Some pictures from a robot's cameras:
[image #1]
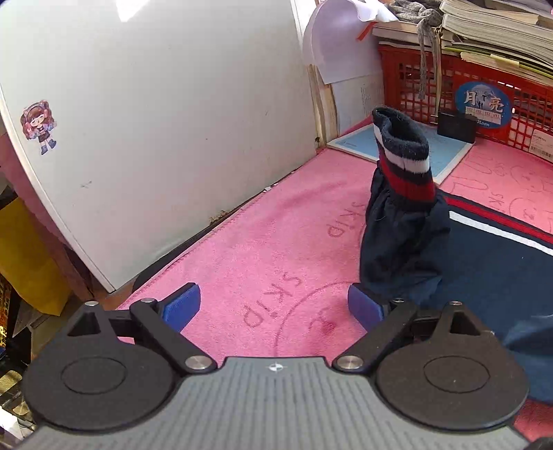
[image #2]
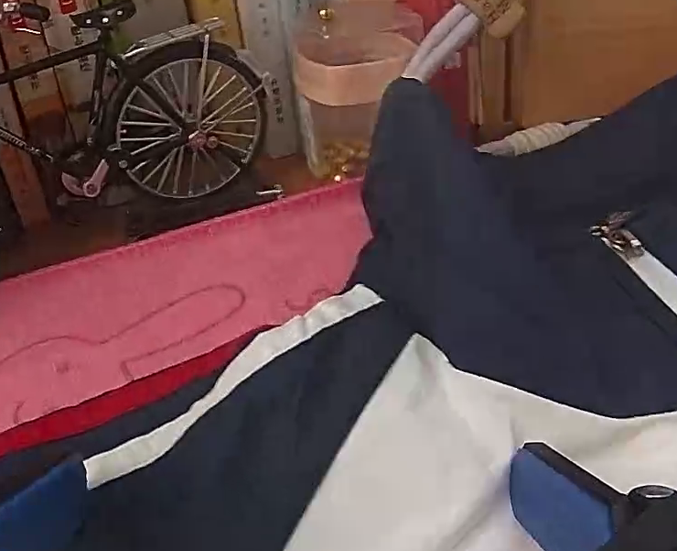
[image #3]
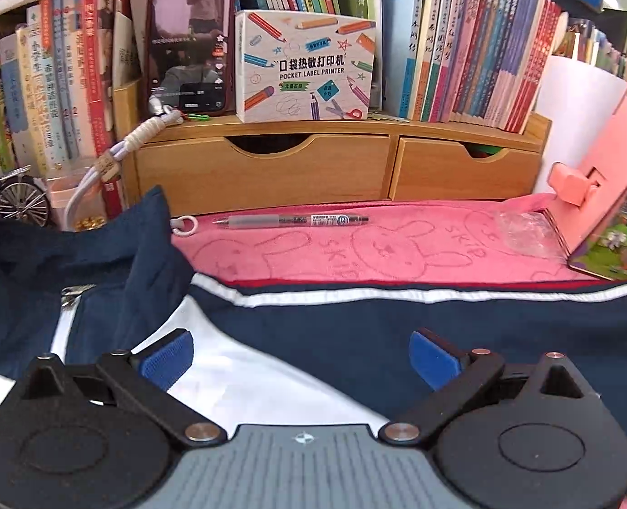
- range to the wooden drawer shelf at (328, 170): 30 centimetres.
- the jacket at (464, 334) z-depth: 19 centimetres.
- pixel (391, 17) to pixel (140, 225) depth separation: 8 centimetres.
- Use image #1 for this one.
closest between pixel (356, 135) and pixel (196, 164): Pixel (196, 164).
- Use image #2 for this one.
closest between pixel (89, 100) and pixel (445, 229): Pixel (445, 229).
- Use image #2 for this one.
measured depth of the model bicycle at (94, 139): 25 centimetres.
